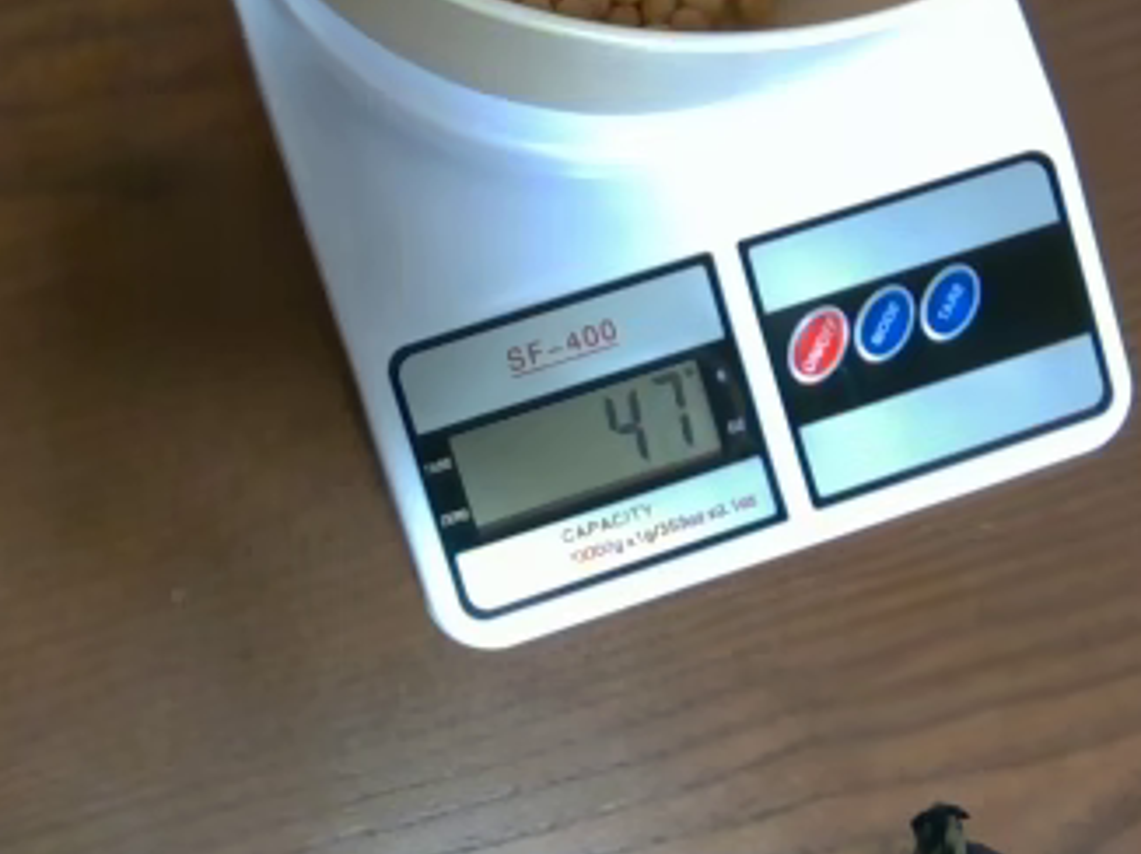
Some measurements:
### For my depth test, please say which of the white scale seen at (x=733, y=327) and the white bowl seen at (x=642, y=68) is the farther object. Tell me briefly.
Farther: the white scale

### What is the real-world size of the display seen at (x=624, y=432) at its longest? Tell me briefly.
Looks like 5.1 cm.

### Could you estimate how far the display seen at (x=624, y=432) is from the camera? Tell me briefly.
Maybe 22.3 cm.

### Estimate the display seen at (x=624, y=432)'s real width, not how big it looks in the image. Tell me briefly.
2.0 cm

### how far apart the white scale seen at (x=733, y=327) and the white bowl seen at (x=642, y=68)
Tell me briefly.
Around 8.3 cm, point to point.

